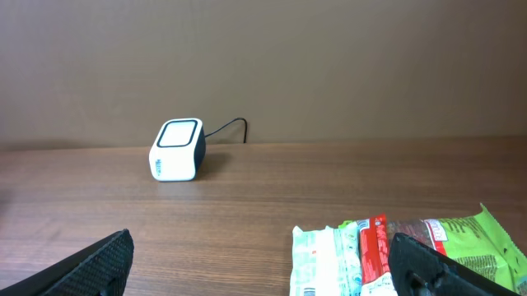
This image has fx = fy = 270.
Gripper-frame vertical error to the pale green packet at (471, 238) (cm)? down: 12.6 centimetres
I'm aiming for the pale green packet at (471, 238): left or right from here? right
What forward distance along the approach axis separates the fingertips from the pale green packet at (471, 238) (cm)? 13.6 centimetres
